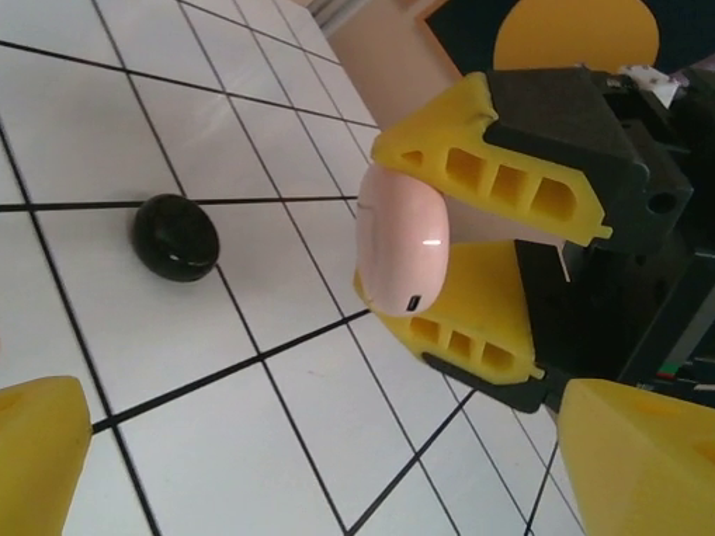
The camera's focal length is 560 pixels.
Left/right direction to push the black case located at (176, 237) to the pink case located at (401, 239): right.
In terms of distance from the viewer, the pink case located at (401, 239) is, compared with the black case located at (176, 237), closer.
